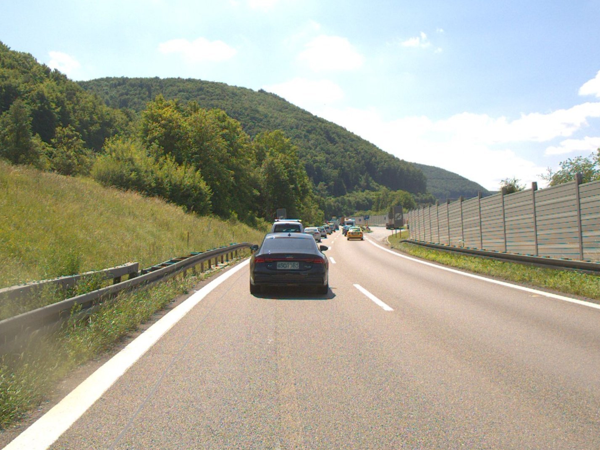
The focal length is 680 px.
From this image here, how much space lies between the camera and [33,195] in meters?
25.2

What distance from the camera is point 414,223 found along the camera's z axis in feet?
205

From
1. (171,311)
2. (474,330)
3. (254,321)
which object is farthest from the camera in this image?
(171,311)

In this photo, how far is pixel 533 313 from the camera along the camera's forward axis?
12.8 m

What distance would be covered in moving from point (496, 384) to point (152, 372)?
355cm

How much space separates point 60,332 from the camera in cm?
767

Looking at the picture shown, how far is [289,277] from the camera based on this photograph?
15162mm

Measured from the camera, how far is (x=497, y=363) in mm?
8103

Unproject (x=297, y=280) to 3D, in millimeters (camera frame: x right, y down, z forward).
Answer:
(-61, 1174, 15159)

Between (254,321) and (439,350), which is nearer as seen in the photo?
(439,350)

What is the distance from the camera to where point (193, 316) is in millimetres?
11879

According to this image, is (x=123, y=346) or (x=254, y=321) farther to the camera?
(x=254, y=321)

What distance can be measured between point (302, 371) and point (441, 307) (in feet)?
23.3

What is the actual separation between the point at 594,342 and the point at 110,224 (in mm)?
23399

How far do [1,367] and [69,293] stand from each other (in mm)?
2409

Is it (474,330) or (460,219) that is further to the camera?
(460,219)

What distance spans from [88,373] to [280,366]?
6.83 ft

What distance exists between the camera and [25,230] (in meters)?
20.7

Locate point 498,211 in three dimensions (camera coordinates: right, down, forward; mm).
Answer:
(8868, -556, 30658)

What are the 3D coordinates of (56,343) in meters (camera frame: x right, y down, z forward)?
(-2.43, 1.13, 6.69)

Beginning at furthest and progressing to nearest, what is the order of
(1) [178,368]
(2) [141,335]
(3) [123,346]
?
1. (2) [141,335]
2. (3) [123,346]
3. (1) [178,368]

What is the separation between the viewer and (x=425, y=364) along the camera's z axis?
25.6ft

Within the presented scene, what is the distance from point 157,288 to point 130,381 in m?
6.36
